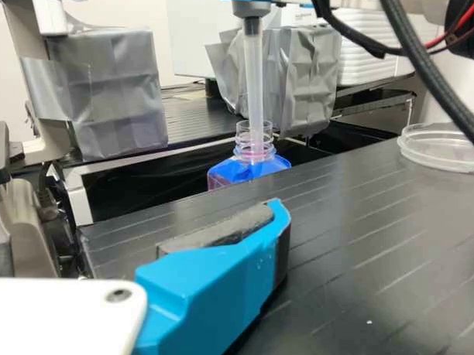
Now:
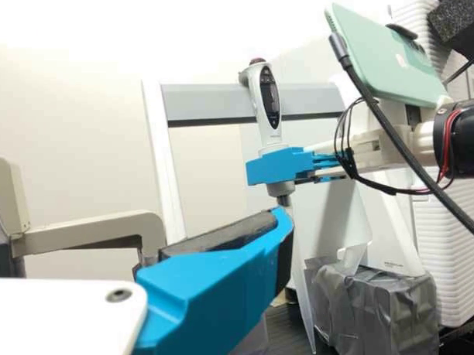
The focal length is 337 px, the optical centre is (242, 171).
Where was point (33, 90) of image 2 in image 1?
out of view
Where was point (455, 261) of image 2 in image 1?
[366, 17]
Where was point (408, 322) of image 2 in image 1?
[307, 68]
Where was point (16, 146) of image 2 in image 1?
out of view
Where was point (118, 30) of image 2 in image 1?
out of view
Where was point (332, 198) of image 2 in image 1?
out of view
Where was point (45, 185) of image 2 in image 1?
out of view
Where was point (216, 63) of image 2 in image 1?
out of view
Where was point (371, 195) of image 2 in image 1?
out of view
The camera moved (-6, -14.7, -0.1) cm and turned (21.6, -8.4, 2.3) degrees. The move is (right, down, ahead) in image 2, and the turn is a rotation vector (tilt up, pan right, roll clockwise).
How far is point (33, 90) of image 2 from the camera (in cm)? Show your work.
Match in image 1: out of view, so can't triangulate
Estimated depth ~ 103.0 cm
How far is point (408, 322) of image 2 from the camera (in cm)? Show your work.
Match in image 1: (307, 68)
Lens distortion: small
Corrected for the turn = (307, 68) rotated by (-21.6, 8.4, -2.3) degrees = (355, 193)
Disparity in y = 193 - 322 = -129 px
Pixels from centre = 193 - 171 = 22 px
Depth = (focal length * move down - pixels from centre * move ahead) / disparity = (337 * (-14.7) - 22 * (-0.1)) / (-129) = (-4953.9 - (-2.2)) / (-129) = -4951.7 / (-129) = 38.4 cm
